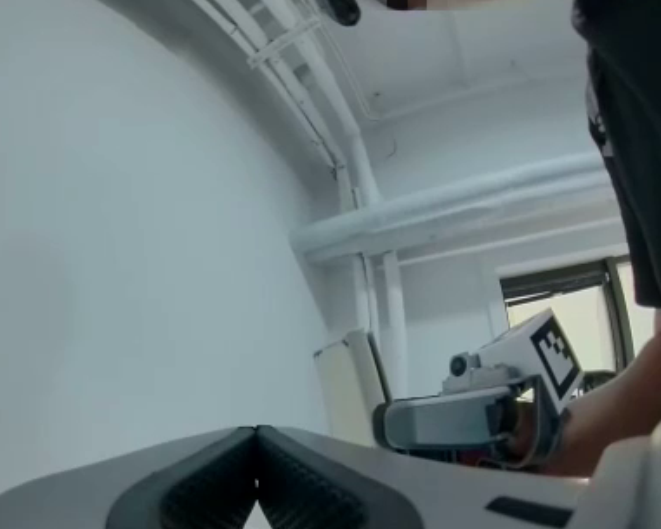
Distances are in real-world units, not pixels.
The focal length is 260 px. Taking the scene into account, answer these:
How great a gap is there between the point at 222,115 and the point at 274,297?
101.7cm

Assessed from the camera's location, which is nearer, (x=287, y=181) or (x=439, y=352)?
(x=439, y=352)

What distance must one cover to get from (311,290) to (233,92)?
1345 millimetres

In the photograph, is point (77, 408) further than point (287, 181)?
No

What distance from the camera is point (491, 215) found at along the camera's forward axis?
1.47m

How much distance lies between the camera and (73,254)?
44.7cm

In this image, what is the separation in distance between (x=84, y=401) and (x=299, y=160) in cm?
212.0

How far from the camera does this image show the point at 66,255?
0.43m

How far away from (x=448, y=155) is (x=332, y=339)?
1.56 metres

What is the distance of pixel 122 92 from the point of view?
68.4 cm

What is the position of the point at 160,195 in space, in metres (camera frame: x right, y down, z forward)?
(-0.560, -0.260, 0.769)

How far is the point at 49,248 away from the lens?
389mm

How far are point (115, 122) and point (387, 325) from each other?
1.71 metres

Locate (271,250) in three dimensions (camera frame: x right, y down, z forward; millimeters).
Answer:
(-307, -78, 1372)

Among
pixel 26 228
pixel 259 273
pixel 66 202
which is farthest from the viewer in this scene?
pixel 259 273

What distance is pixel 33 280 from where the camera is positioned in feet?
1.11

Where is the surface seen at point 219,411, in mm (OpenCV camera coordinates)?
(-372, 518, 763)

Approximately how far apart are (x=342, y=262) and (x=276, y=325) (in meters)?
0.88

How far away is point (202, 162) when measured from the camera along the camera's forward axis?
3.334 feet

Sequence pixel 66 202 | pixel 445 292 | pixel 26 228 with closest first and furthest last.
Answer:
pixel 26 228 < pixel 66 202 < pixel 445 292

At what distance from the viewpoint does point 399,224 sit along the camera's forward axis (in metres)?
1.51

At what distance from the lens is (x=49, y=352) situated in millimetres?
330

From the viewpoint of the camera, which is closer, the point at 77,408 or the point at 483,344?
the point at 77,408
